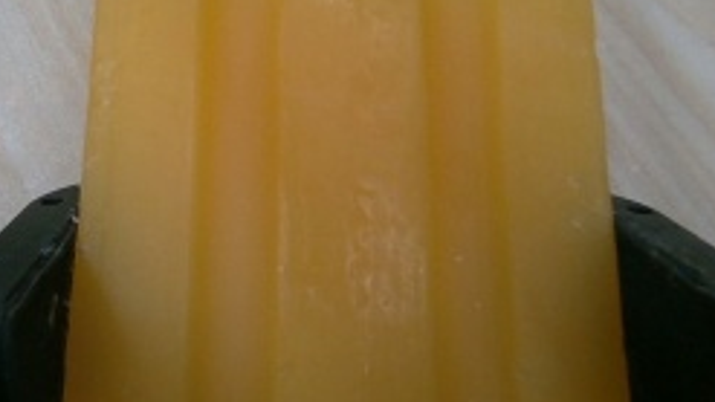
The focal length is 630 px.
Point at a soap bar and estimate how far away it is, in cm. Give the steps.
Pixel: (345, 339)
Endpoints: (82, 218), (609, 218)
Apparent size = 609 - 82 = 527 px
True size ≈ 6.7 cm
Depth = focal length * true size / apparent size = 630 * 6.7 / 527 = 8.0 cm
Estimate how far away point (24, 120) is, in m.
0.11
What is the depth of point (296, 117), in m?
0.08
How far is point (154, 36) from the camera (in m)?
0.08
